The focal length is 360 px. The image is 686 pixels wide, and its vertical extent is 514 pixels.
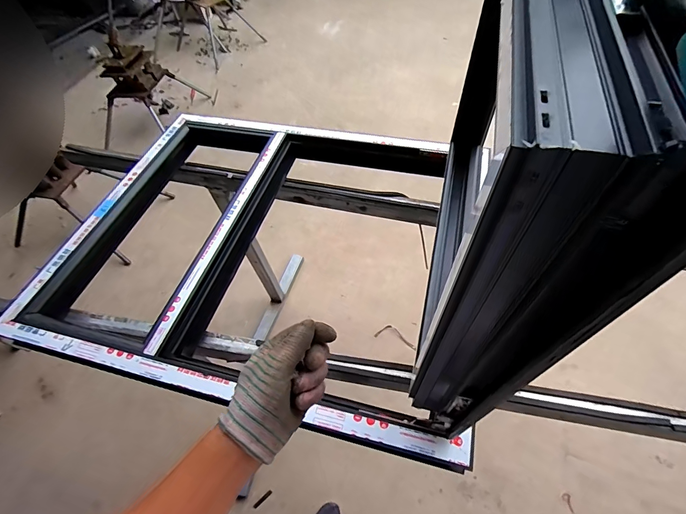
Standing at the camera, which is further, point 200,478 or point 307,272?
point 307,272

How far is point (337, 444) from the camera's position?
133.7 centimetres

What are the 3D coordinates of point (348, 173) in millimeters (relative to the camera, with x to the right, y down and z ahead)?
(31, -492, 2077)

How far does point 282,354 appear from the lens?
1.206 ft

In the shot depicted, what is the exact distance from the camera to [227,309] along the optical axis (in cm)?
187.6

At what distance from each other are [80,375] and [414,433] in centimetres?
172.4

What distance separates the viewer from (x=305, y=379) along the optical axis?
383 mm

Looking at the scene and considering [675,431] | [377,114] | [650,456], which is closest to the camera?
[675,431]

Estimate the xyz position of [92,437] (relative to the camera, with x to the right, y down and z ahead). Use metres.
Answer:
(-0.989, 0.713, 1.452)

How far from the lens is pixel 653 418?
0.56 metres

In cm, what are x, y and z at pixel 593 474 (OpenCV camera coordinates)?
(88.6, 76.7, 125.5)

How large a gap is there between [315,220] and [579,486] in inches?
62.42

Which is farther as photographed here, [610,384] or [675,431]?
[610,384]

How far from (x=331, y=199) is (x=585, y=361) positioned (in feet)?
4.23

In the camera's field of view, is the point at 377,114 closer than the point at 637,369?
No

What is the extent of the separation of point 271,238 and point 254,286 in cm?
29.5

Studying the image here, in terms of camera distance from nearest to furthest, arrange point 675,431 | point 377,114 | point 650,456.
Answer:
1. point 675,431
2. point 650,456
3. point 377,114

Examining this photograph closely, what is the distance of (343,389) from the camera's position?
3.495 ft

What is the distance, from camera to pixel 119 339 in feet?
2.21

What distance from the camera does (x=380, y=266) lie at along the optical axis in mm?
1804

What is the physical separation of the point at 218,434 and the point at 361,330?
131.0 cm

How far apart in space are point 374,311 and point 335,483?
0.70 metres

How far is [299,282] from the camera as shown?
1.76 metres
